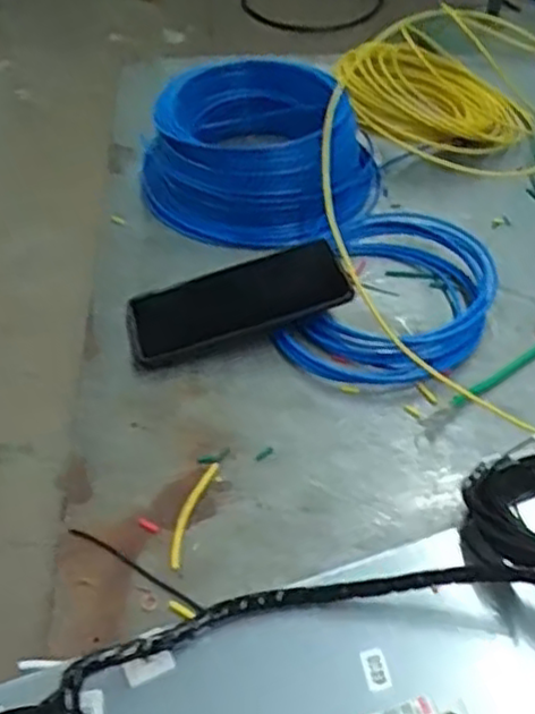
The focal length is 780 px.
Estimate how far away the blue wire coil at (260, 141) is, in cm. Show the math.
Endpoints: (141, 171), (378, 171)
Physical span ≈ 20.9 cm
Span in the image = 378 − 141 = 237 px
Depth = focal length × physical span / span in the image = 780 × 20.9 / 237 = 68.8 cm
